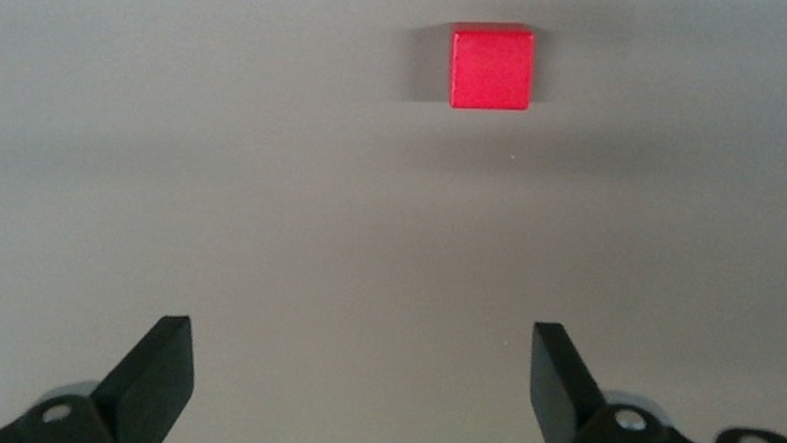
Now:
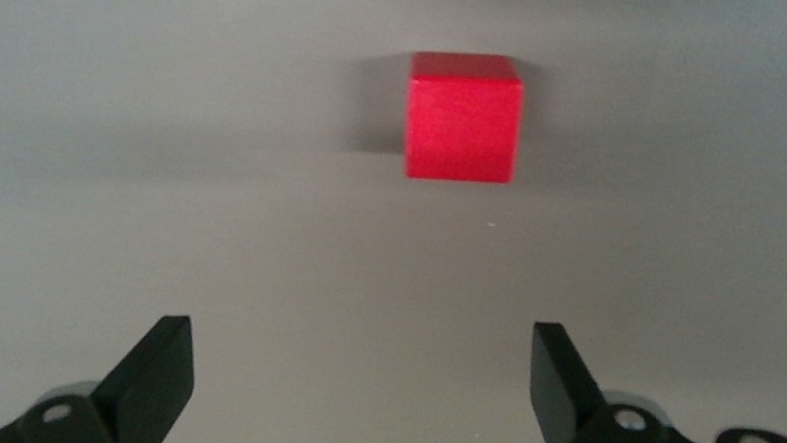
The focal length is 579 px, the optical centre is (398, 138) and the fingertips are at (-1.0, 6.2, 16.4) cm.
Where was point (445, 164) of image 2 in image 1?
[477, 94]
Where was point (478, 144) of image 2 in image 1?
[502, 79]
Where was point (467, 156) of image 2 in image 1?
[495, 88]
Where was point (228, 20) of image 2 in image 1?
[315, 3]
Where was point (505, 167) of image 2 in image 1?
[522, 94]
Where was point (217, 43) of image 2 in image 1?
[307, 21]
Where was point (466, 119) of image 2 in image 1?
[492, 60]
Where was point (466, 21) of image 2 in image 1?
out of view
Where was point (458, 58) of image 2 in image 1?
[486, 24]
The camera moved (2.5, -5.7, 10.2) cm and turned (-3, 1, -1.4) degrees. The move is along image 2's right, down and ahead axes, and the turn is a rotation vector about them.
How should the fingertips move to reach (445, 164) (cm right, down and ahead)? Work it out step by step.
In image 1: (477, 94)
Lens distortion: small
Without the rotation = (477, 94) rotated by (3, -1, 1.4) degrees = (469, 65)
Disparity in y = 65 - 164 = -99 px
Pixels from centre = 65 - 138 = -73 px
Depth = (focal length * move down - pixels from centre * move ahead) / disparity = (579 * (-5.7) - (-73) * 10.2) / (-99) = (-3300.3 - (-744.6)) / (-99) = -2555.7 / (-99) = 25.8 cm
Right of the camera = (x - centre x) * depth / focal length = (445 - 398) * 25.8 / 579 = 2.1 cm
Down from the camera = (y - centre y) * depth / focal length = (164 - 138) * 25.8 / 579 = 1.2 cm
Offset = (right, down, depth) - fingertips = (2.1, 1.2, 25.8) - (-1.0, 6.2, 16.4) = (3.1, -5.0, 9.4) cm
Between the fingers? no
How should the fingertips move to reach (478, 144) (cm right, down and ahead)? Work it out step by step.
In image 1: (502, 79)
Lens distortion: small
Without the rotation = (502, 79) rotated by (3, -1, 1.4) degrees = (494, 51)
Disparity in y = 51 - 144 = -93 px
Pixels from centre = 51 - 138 = -87 px
Depth = (focal length * move down - pixels from centre * move ahead) / disparity = (579 * (-5.7) - (-87) * 10.2) / (-93) = (-3300.3 - (-887.4)) / (-93) = -2412.9 / (-93) = 25.9 cm
Right of the camera = (x - centre x) * depth / focal length = (478 - 398) * 25.9 / 579 = 3.6 cm
Down from the camera = (y - centre y) * depth / focal length = (144 - 138) * 25.9 / 579 = 0.3 cm
Offset = (right, down, depth) - fingertips = (3.6, 0.3, 25.9) - (-1.0, 6.2, 16.4) = (4.6, -5.9, 9.5) cm
Between the fingers? no
